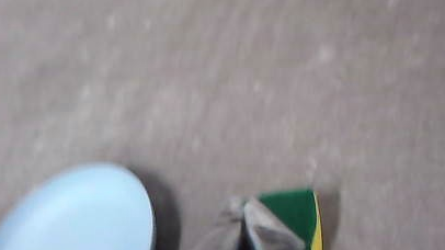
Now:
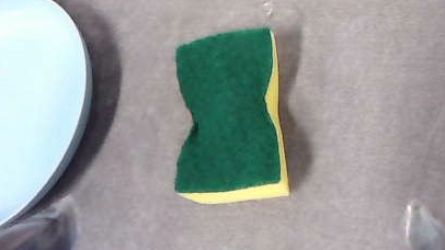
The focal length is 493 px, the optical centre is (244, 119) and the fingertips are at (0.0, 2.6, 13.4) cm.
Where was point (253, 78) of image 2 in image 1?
[300, 229]
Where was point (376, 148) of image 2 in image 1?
out of view
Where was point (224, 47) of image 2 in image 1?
[274, 203]
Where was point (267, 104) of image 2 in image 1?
out of view
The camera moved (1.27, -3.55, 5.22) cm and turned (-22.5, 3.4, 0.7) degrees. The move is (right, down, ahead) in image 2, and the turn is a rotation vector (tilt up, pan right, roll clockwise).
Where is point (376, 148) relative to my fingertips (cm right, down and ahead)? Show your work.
Same point in image 1: out of view, so can't triangulate
Depth ≈ 28.7 cm
Right of the camera = (x - centre x) * depth / focal length = (376 - 244) * 28.7 / 493 = 7.7 cm
Down from the camera = (y - centre y) * depth / focal length = (148 - 119) * 28.7 / 493 = 1.7 cm
Offset = (right, down, depth) - fingertips = (7.7, 1.7, 28.7) - (0.0, 2.6, 13.4) = (7.7, -0.9, 15.3) cm
Between the fingers? no
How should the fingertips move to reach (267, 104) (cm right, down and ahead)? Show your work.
Same point in image 1: out of view, so can't triangulate
Depth ≈ 29.8 cm
Right of the camera = (x - centre x) * depth / focal length = (267 - 244) * 29.8 / 493 = 1.4 cm
Down from the camera = (y - centre y) * depth / focal length = (104 - 119) * 29.8 / 493 = -0.9 cm
Offset = (right, down, depth) - fingertips = (1.4, -0.9, 29.8) - (0.0, 2.6, 13.4) = (1.4, -3.5, 16.4) cm
Between the fingers? no
